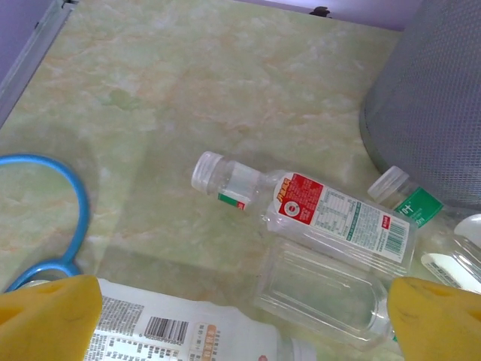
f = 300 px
### Estimate the bottle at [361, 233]'s position minus the fingertip point, component-wise along the camera axes x right, y up, z backward, in cm.
(10.1, -1.5, -15.1)

### Hey, could you tell me where the barcode label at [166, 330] sits relative to the gripper camera? Give me x, y, z in cm, with the axes defined as x right, y up, z backward.
(-5.2, -10.5, -20.5)

